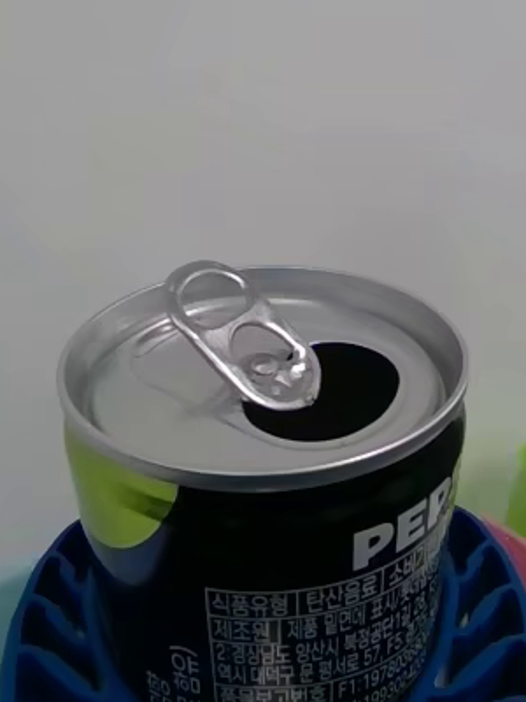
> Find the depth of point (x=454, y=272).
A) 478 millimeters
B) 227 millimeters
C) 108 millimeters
A
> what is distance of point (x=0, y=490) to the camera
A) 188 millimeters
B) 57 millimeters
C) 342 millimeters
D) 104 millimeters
C
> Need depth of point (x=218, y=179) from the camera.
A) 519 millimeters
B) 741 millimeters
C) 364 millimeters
C
